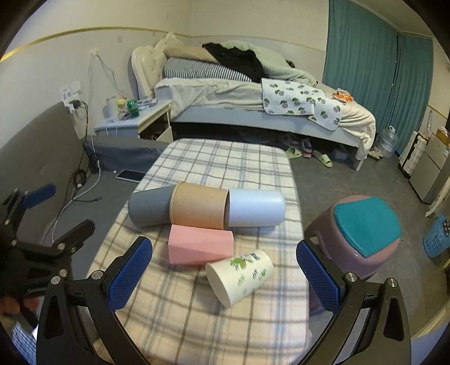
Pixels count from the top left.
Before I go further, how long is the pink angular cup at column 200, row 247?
I'd say 9.5 centimeters.

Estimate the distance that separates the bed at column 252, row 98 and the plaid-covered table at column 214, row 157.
It's about 92.5 centimeters.

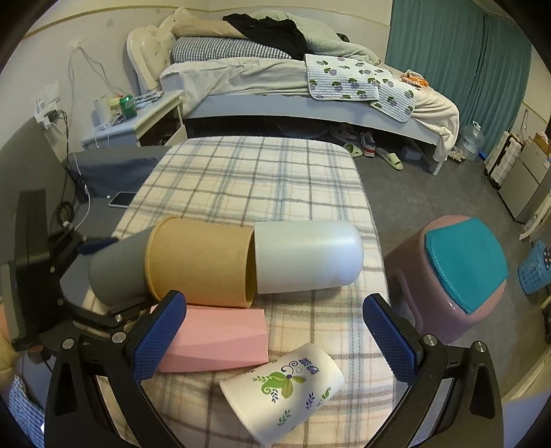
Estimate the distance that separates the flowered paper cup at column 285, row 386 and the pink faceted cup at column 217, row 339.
It's about 6.1 centimeters.

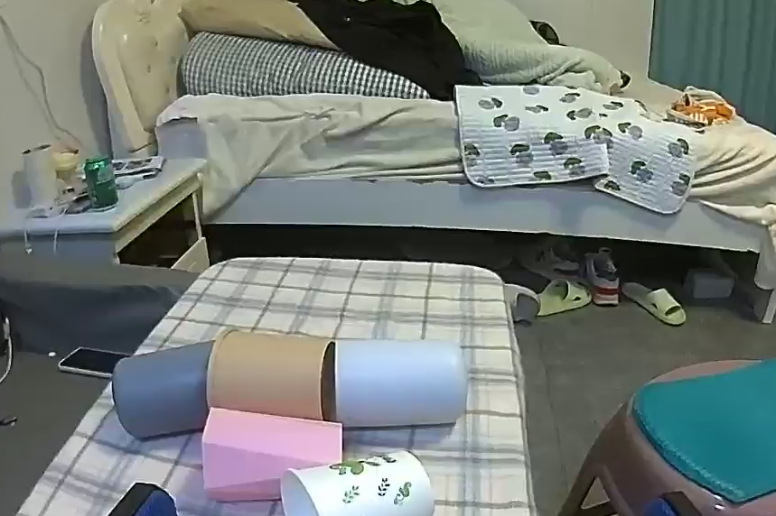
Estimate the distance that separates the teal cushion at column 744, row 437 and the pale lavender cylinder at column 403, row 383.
It's about 36.8 centimeters.

